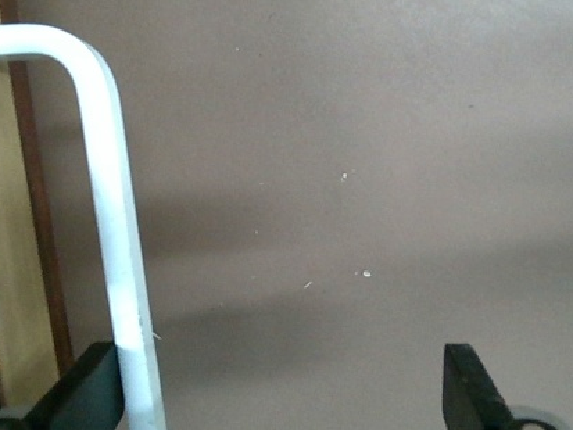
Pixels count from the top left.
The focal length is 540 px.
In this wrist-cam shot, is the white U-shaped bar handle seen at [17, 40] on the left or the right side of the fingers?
left
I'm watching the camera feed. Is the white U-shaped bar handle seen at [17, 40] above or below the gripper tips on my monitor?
above
